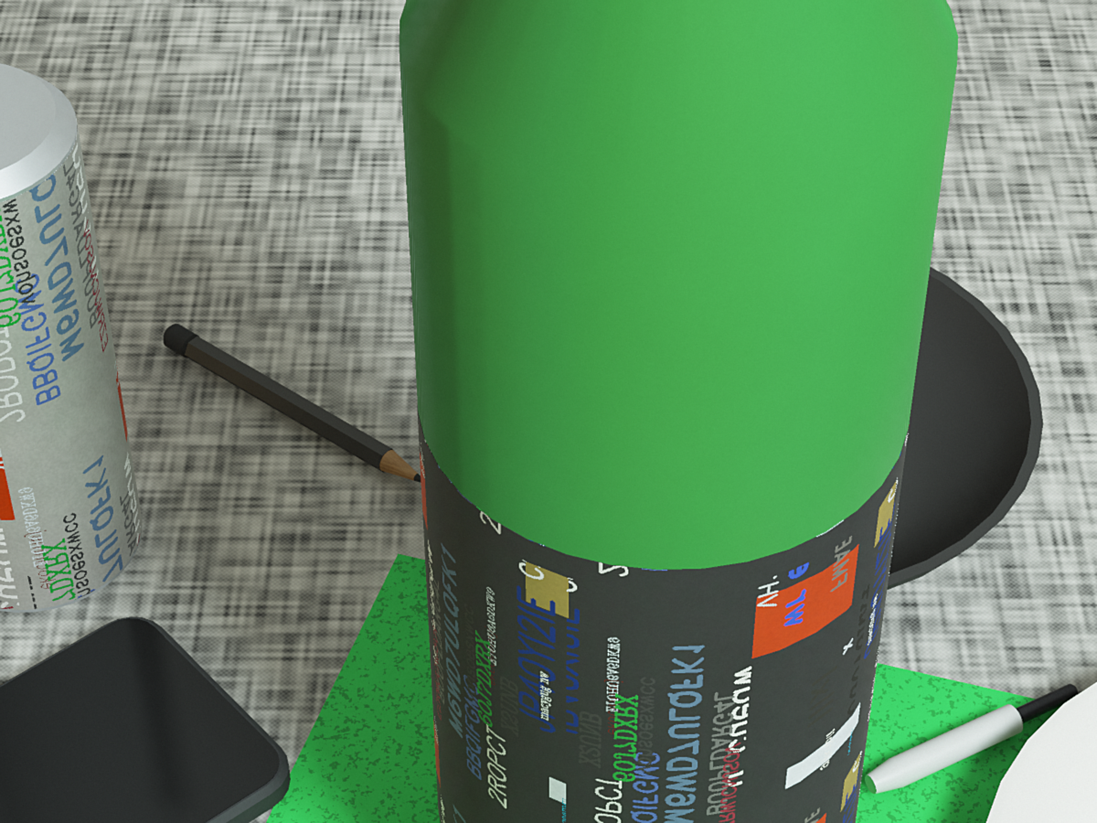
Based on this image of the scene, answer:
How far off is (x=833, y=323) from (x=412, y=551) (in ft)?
0.862

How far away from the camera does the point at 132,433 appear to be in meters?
0.659

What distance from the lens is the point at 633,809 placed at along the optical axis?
0.453 metres

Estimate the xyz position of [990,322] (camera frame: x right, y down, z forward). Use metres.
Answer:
(0.116, -0.023, 0.644)

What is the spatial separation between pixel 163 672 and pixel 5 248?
114 millimetres

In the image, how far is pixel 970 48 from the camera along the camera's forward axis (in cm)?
79.0

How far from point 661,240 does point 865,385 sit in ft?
0.179

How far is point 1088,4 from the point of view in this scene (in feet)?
2.650

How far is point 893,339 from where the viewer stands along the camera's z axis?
398mm

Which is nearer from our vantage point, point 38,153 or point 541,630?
point 541,630

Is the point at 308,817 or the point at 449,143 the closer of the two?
the point at 449,143

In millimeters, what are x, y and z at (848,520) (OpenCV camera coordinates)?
(51, 19, 419)

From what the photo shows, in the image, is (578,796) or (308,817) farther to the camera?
(308,817)

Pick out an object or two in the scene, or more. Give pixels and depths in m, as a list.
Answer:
- plug [963, 742]: 0.572 m

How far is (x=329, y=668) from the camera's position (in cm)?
59.9

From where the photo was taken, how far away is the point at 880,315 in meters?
0.389

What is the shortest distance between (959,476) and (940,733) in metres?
0.076

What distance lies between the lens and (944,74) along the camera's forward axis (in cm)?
37.6
